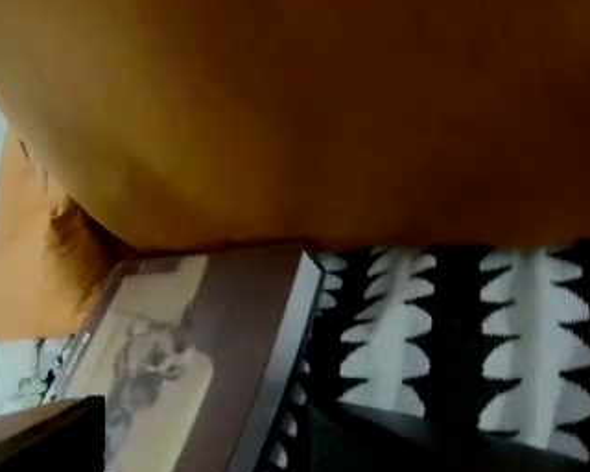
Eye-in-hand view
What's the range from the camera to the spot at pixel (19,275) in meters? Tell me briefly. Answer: Roughly 0.249 m from the viewpoint.
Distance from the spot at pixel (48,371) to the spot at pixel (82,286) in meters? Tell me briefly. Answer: It comes to 0.195 m.
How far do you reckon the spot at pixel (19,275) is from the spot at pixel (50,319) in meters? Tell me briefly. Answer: Estimated: 0.082 m.
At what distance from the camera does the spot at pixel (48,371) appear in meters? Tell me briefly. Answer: Its depth is about 0.297 m.
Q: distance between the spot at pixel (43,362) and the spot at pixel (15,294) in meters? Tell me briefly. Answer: Approximately 0.129 m.
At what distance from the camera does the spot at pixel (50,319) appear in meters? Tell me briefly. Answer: The depth is 0.287 m.
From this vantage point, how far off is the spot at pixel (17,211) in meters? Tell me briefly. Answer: It's roughly 0.278 m from the lens.
